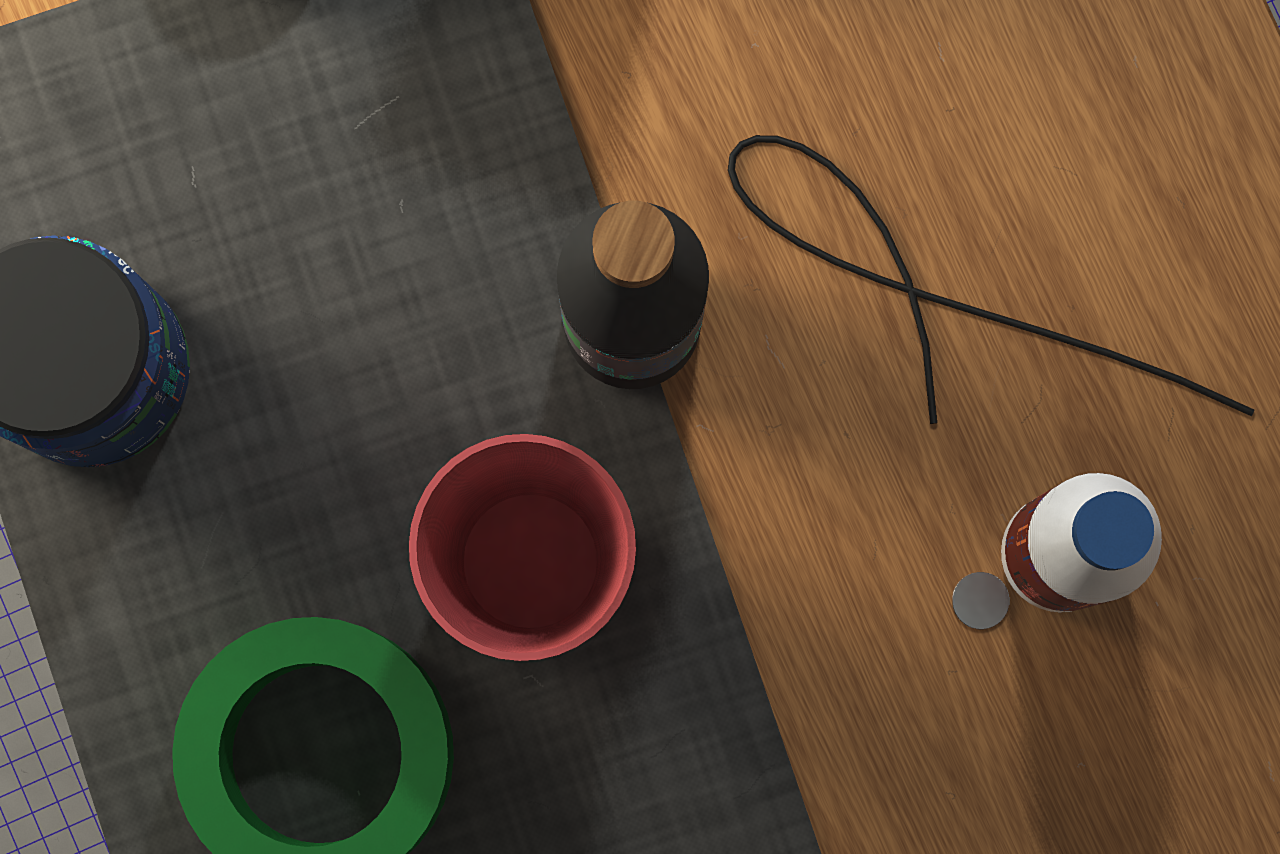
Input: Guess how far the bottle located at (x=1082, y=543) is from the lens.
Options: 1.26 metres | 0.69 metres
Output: 1.26 metres
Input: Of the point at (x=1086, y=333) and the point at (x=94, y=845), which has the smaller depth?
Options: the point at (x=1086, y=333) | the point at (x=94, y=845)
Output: the point at (x=1086, y=333)
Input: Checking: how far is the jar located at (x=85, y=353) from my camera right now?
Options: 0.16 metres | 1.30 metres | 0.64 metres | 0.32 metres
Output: 1.30 metres
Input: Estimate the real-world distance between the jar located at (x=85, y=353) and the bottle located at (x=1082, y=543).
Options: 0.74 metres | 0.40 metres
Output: 0.40 metres
